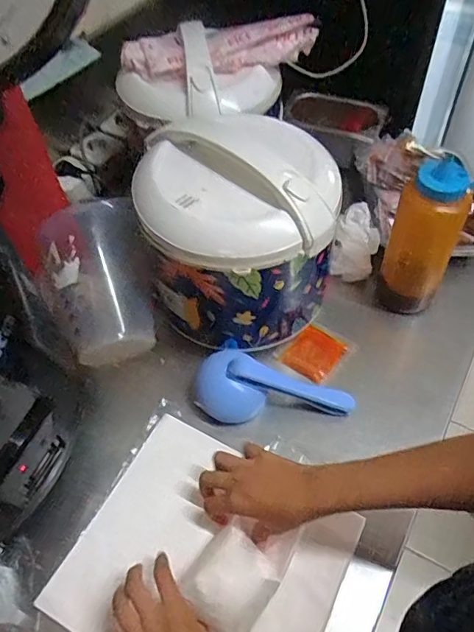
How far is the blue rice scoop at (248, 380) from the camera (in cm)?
63.0
